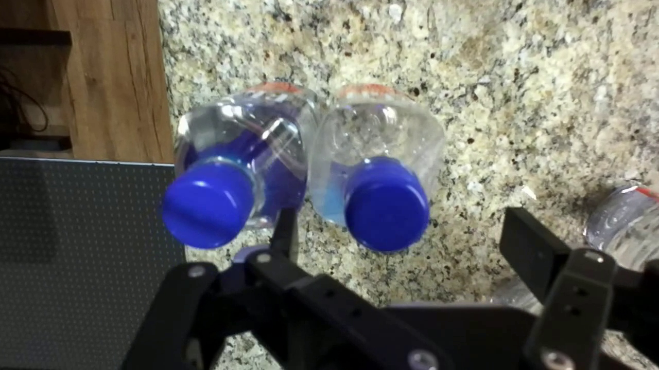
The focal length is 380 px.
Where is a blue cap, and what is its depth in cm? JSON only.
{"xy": [387, 209], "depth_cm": 12.9}
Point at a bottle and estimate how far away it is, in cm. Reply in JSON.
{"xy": [378, 145], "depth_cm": 16.3}
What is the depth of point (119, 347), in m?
1.528
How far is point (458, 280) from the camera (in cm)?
34.8
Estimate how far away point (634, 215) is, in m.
0.279
